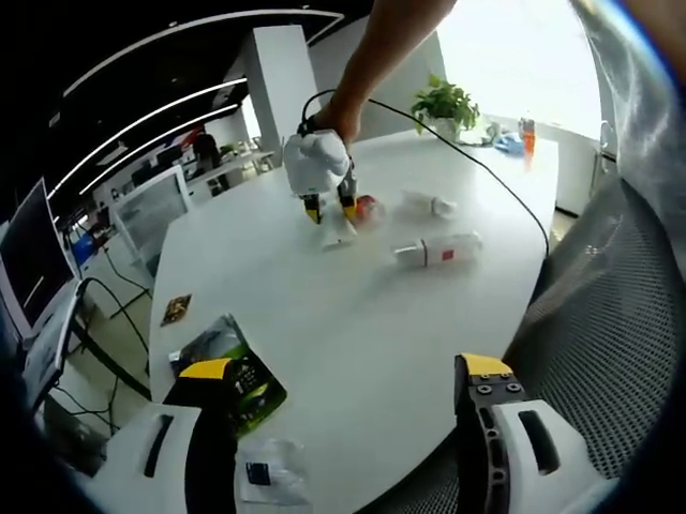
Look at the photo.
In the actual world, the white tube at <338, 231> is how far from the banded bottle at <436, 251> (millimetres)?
179 millimeters
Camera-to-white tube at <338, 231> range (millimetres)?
386 millimeters
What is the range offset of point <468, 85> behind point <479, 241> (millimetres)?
1389 millimeters
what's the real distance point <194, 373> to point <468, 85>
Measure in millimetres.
2813 millimeters
